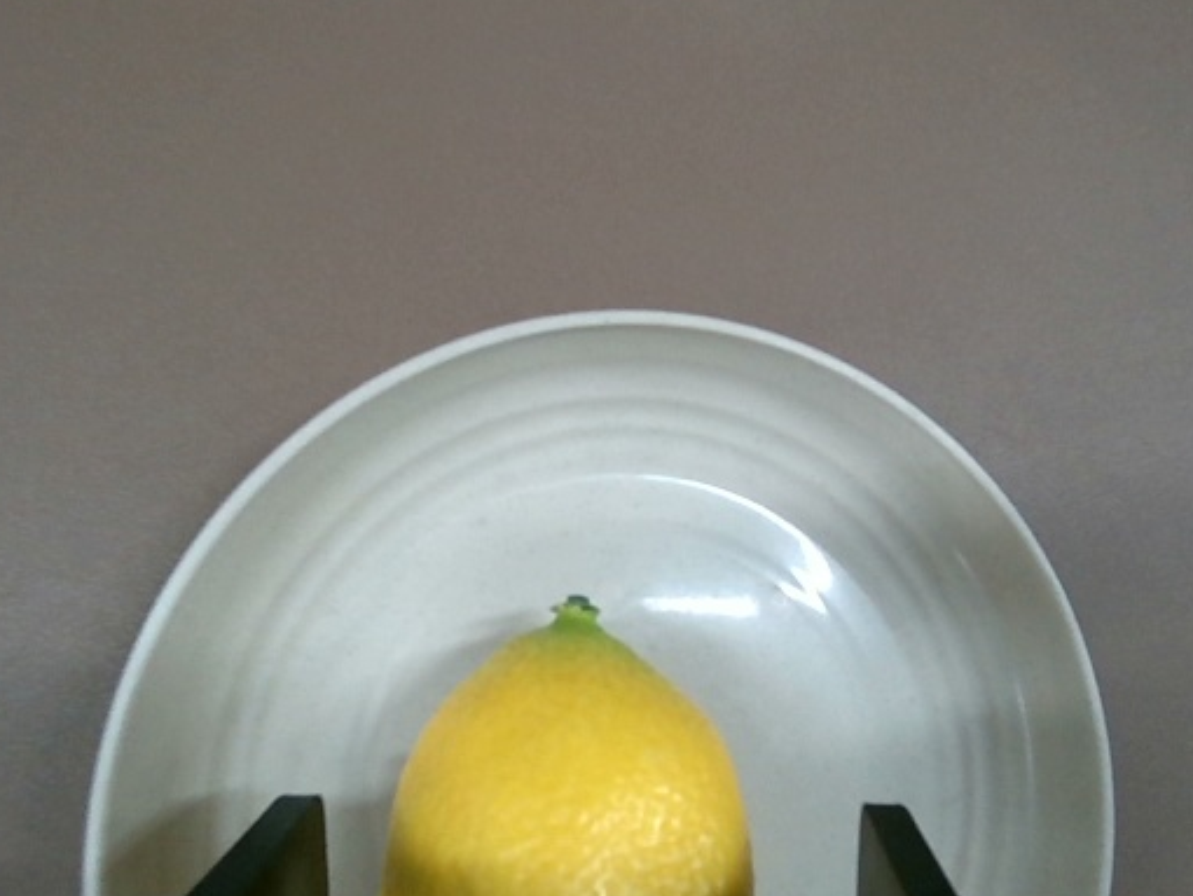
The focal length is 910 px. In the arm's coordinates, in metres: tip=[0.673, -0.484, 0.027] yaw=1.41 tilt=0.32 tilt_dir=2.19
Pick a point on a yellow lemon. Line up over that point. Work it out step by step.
Yellow lemon: at (569, 859)
Going straight down, the gripper lands at: (593, 846)
Gap right in the image ≈ -0.009 m
Gap up in the image ≈ 0.007 m
Image right, in the arm's axes = (cos(yaw), sin(yaw)) = (cos(1.41), sin(1.41)) = (0.160, 0.987)
Image up, in the arm's axes = (-sin(yaw), cos(yaw)) = (-0.987, 0.160)
Move = gap right × image right + gap up × image up = -0.009 × (0.160, 0.987) + 0.007 × (-0.987, 0.160) = (-0.008, -0.008) m
Target = tip + move = (0.673, -0.484) + (-0.008, -0.008) = (0.665, -0.492) m
Length of the move = √((-0.008)² + (-0.008)²) = 0.011 m
Lined up to begin with (within 0.02 m)? 0.011 < 0.02, so yes
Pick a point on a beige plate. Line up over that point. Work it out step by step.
Beige plate: at (971, 637)
Going straight down, the gripper lands at: (593, 846)
Gap right in the image ≈ 0.086 m
Gap up in the image ≈ 0.035 m
Image right, in the arm's axes = (cos(yaw), sin(yaw)) = (cos(1.41), sin(1.41)) = (0.160, 0.987)
Image up, in the arm's axes = (-sin(yaw), cos(yaw)) = (-0.987, 0.160)
Move = gap right × image right + gap up × image up = 0.086 × (0.160, 0.987) + 0.035 × (-0.987, 0.160) = (-0.021, 0.090) m
Target = tip + move = (0.673, -0.484) + (-0.021, 0.090) = (0.652, -0.394) m
Length of the move = √((-0.021)² + 0.090²) = 0.092 m
Lined up to begin with (within 0.02 m)? 0.092 ≥ 0.02, so no
